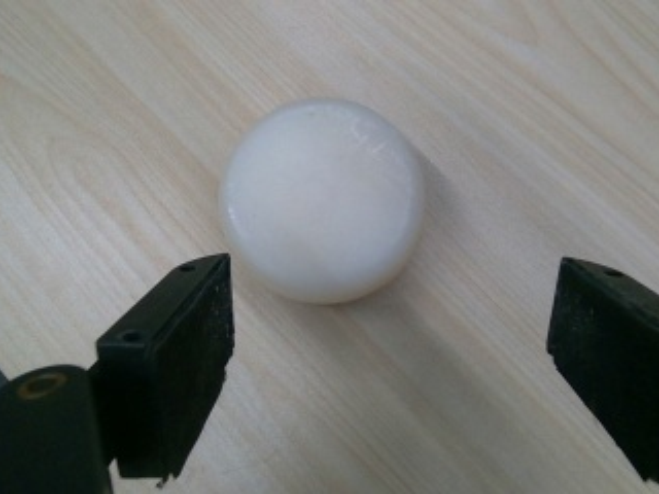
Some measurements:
width of the white ball at x=322, y=186 in scene (cm)	6.2
distance camera to the white ball at x=322, y=186 (cm)	13.6
